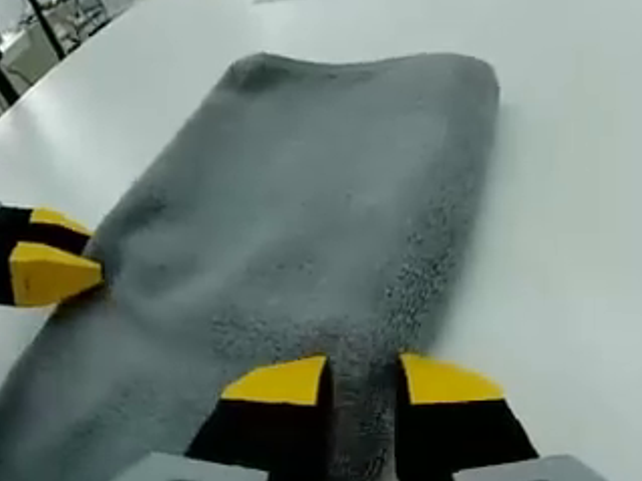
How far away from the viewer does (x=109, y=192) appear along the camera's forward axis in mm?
289

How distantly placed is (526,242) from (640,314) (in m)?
0.059

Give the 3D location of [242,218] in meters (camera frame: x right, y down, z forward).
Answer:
(-0.035, -0.009, 0.188)

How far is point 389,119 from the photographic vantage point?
19.3 centimetres

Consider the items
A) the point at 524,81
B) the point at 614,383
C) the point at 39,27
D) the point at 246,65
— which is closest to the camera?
the point at 614,383

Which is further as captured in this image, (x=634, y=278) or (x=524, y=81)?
(x=524, y=81)

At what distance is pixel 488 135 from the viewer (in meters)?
0.186

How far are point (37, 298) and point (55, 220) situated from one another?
0.177ft

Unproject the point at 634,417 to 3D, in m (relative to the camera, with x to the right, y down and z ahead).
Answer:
(0.104, 0.067, 0.108)

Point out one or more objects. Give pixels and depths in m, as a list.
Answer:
- towel [290, 204]: 0.179 m

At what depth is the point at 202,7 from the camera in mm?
535

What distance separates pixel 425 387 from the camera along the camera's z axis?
0.311ft

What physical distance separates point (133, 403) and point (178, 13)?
0.595 meters

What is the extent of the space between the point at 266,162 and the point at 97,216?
0.495ft

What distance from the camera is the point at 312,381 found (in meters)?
0.098

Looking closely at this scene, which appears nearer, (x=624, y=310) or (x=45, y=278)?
(x=624, y=310)

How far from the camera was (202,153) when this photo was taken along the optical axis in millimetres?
227

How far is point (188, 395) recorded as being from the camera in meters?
0.142
